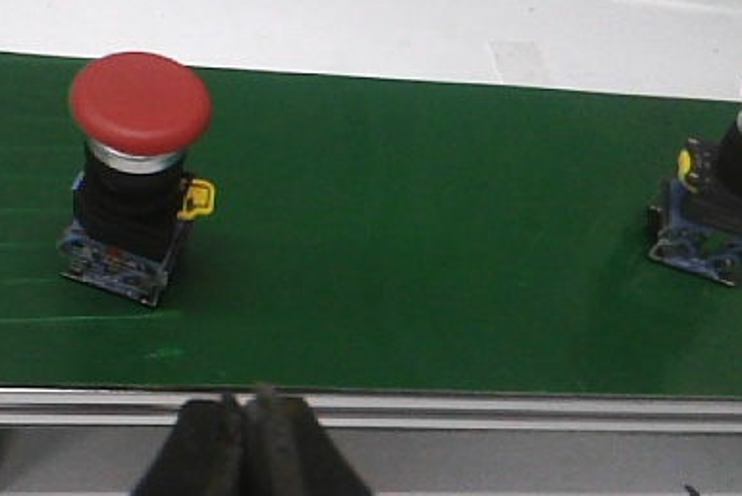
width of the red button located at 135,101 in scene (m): 0.039
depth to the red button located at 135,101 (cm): 25.8
